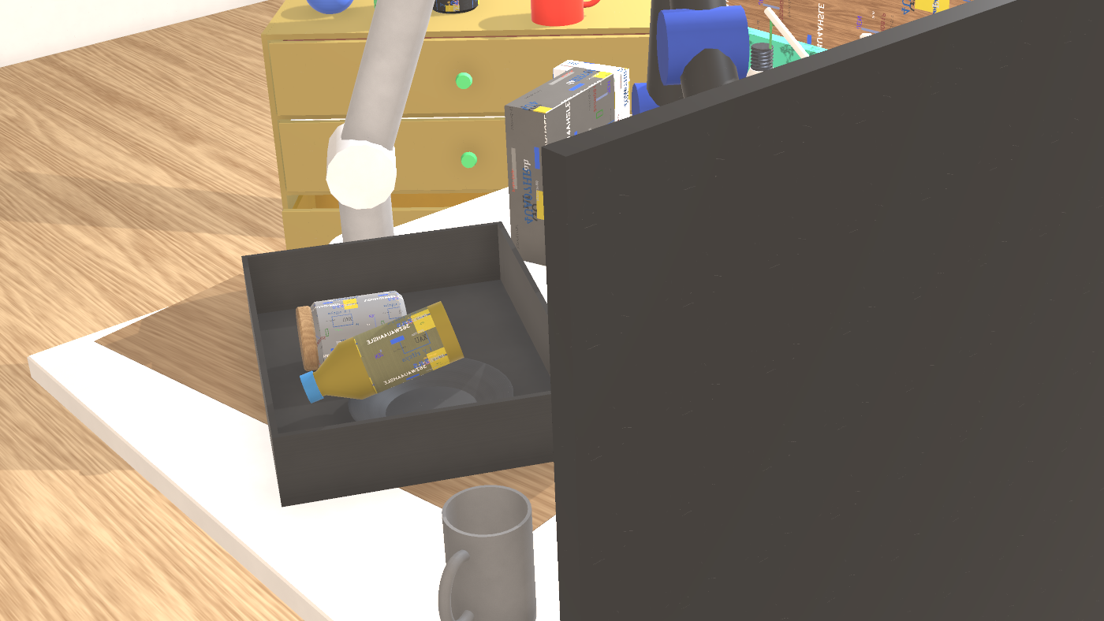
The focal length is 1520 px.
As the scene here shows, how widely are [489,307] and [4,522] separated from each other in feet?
3.972

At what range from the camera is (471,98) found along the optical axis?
254.4 centimetres

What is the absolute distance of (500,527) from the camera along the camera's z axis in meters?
1.253

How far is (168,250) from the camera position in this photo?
347.2 centimetres

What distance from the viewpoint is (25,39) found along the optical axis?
474.1cm

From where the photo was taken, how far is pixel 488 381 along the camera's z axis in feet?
5.123

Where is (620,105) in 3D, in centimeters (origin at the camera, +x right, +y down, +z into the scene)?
(8.6, -25.9, 191.7)

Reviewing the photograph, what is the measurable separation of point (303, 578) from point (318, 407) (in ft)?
0.918

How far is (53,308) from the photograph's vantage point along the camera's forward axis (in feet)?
10.596

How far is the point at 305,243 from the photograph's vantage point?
103.31 inches

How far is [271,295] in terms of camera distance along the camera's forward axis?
1.738 meters

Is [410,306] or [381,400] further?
[410,306]

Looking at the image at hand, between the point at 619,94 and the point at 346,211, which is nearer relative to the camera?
the point at 346,211

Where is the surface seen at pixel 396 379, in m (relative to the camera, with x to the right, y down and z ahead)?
(-0.154, 0.068, 1.509)

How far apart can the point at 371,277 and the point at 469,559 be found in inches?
24.91

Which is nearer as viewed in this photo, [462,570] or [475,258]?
[462,570]

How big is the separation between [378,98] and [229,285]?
0.300 metres
